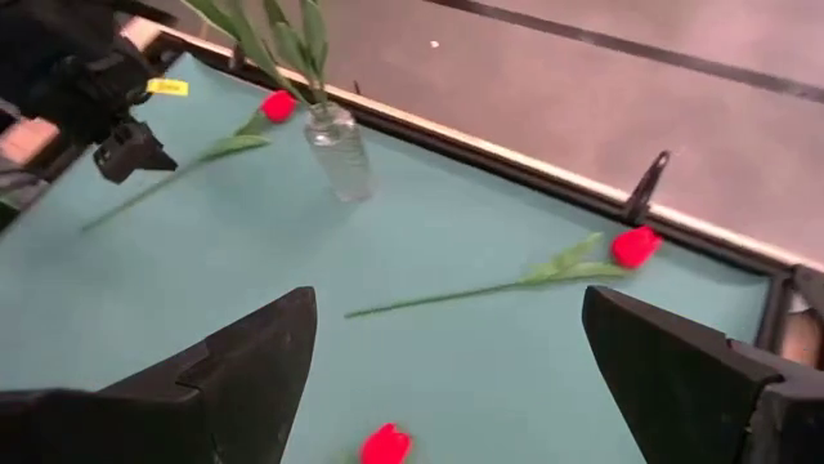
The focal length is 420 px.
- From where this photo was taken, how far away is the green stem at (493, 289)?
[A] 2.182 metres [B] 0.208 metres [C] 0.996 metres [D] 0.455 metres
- [D]
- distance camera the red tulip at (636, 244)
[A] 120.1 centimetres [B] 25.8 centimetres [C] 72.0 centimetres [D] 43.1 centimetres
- [D]
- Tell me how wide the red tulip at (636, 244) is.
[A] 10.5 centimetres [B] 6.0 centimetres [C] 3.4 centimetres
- [C]
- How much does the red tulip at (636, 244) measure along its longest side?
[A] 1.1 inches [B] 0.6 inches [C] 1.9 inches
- [C]
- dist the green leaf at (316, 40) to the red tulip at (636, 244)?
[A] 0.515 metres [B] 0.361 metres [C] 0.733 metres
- [B]
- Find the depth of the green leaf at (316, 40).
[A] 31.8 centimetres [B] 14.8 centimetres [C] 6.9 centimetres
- [A]
